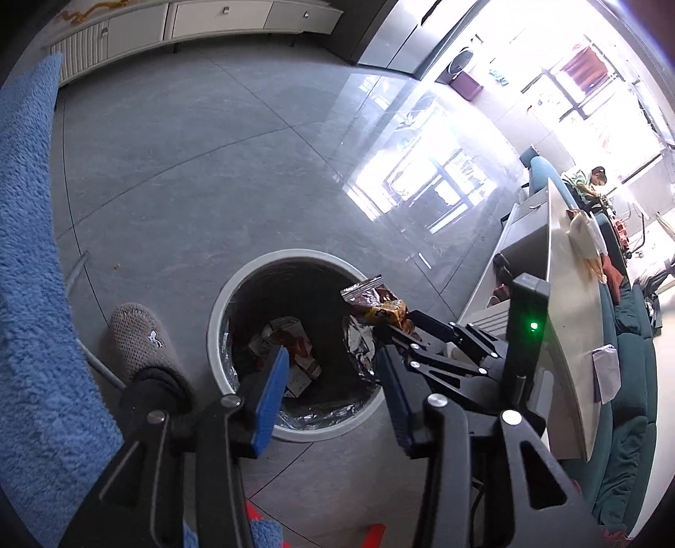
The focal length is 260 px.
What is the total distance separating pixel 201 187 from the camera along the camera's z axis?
58.7 centimetres

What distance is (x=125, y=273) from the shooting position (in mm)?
440

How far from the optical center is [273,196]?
0.662 metres

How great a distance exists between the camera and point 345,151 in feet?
2.824

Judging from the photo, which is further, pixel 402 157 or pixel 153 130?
pixel 402 157

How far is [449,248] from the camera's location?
89.3 cm

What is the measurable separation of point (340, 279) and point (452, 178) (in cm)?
110.9

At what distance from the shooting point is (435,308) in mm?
750

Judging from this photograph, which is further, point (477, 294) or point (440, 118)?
point (440, 118)

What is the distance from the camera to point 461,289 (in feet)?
2.743

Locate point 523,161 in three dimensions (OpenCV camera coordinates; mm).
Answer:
(2400, -1543, 2345)

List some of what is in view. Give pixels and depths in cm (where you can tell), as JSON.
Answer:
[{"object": "packet", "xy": [375, 303]}, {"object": "grey slipper", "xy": [139, 337], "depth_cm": 36.6}, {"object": "blue towel", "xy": [30, 261]}, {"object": "round white trash bin", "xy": [219, 307], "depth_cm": 27.7}, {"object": "grey table", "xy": [573, 321]}]

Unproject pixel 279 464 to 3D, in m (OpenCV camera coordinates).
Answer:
(-0.110, 0.368, 0.425)

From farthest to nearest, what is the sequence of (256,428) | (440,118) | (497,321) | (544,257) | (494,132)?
(494,132)
(440,118)
(544,257)
(497,321)
(256,428)

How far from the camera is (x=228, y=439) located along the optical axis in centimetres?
6.0

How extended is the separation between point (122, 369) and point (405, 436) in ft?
1.585

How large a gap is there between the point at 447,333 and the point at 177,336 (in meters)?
0.484

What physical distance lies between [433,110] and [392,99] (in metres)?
0.473
